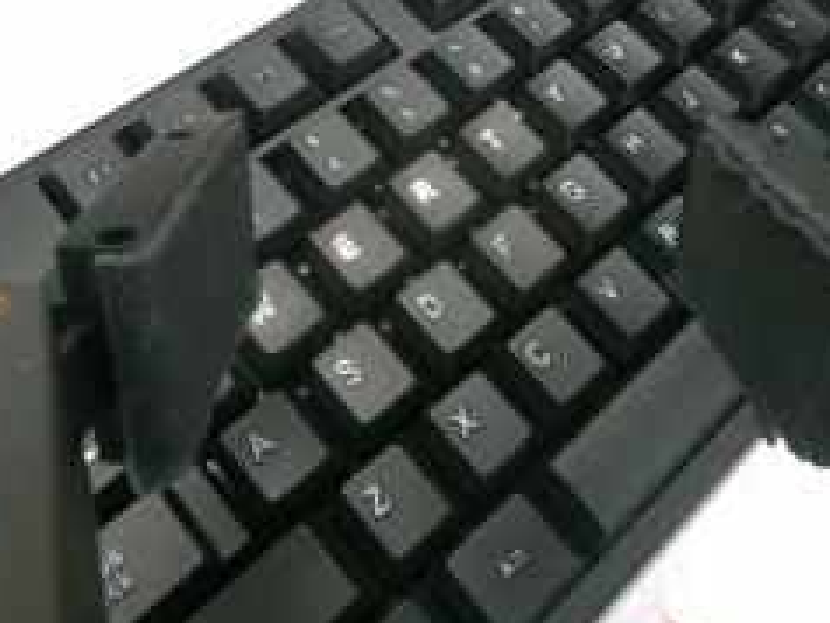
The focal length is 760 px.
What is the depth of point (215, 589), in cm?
11.7
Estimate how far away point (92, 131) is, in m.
0.15
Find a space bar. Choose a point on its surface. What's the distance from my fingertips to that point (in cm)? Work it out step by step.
Where the fingertips would meet: at (450, 208), depth ≈ 10.8 cm
Space bar: at (632, 449), depth ≈ 13.1 cm
Ahead = object depth − fingertip depth = 13.1 − 10.8 = 2.3 cm
Right of the fingertips ≈ 3.2 cm
Down from the fingertips ≈ 4.1 cm
Total distance = √(ahead² + right² + down²) = √(2.3² + 3.2² + 4.1²) = 5.7 cm
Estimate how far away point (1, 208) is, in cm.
13.8
